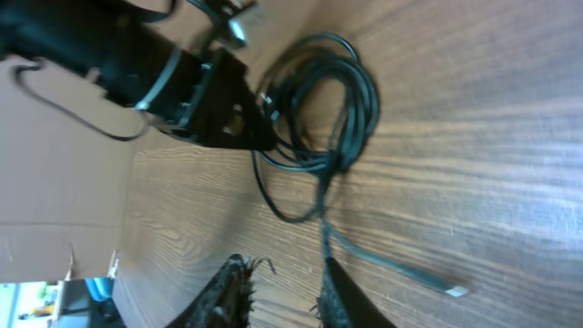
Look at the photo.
### How far is pixel [168, 263] located from pixel [394, 229]?
Options: 18.4 inches | 6.2 inches | 31.7 inches | 10.7 inches
18.4 inches

### How far into the scene is pixel [394, 229], counting from the camera?
Options: 8.4 inches | 4.5 inches
8.4 inches

### Any idea how far pixel [138, 138] is from pixel [181, 236]?
Options: 41.9 inches | 4.1 inches | 19.4 inches | 8.9 inches
19.4 inches

